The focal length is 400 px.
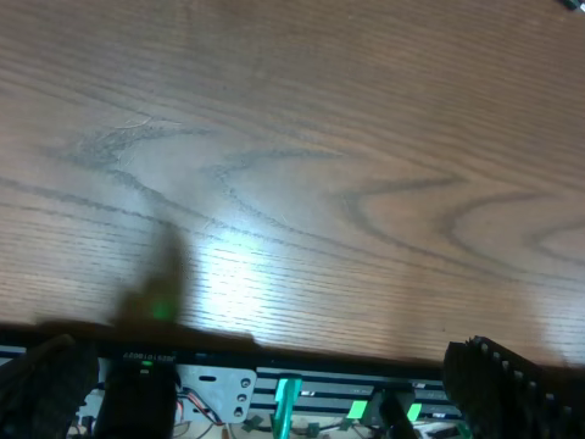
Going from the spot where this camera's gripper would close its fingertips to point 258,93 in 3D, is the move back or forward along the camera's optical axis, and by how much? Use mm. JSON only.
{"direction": "forward", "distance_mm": 196}

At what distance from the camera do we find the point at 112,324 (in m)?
0.350

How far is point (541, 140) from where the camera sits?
346 mm

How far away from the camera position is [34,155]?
281 mm

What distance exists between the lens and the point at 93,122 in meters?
0.279

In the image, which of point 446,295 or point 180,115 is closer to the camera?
point 180,115

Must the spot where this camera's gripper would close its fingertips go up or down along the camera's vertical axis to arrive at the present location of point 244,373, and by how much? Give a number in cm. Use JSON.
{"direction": "down", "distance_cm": 10.8}

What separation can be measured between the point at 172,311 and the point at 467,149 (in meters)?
0.293

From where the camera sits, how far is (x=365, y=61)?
0.968ft

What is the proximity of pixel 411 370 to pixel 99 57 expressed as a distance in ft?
1.332

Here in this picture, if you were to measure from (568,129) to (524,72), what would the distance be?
71 millimetres

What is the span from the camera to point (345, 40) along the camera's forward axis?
0.941 feet

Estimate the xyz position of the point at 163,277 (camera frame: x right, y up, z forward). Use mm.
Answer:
(-112, -50, 339)

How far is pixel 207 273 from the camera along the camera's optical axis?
0.344 meters

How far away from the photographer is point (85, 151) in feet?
0.940

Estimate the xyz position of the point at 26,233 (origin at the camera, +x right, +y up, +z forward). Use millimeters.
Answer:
(-212, -11, 303)

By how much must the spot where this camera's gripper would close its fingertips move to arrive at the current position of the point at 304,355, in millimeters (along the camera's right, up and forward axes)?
(17, -103, 305)

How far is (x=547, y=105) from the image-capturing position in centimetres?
33.4

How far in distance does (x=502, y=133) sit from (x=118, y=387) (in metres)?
0.398

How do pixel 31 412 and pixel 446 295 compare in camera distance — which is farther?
pixel 446 295

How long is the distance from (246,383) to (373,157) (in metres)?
0.233

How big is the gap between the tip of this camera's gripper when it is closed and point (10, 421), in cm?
5.2

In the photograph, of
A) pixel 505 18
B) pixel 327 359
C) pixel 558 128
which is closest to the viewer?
pixel 505 18

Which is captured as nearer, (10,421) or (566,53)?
(10,421)

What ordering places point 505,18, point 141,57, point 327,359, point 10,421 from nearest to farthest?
point 10,421, point 141,57, point 505,18, point 327,359

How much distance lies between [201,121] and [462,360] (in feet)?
0.824

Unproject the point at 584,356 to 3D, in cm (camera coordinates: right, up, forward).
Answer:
(33.5, -15.8, 46.8)
